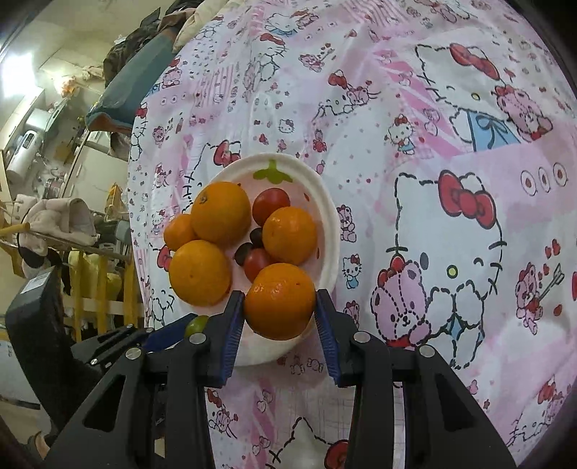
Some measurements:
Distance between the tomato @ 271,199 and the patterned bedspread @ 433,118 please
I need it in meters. 0.153
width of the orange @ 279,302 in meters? 0.034
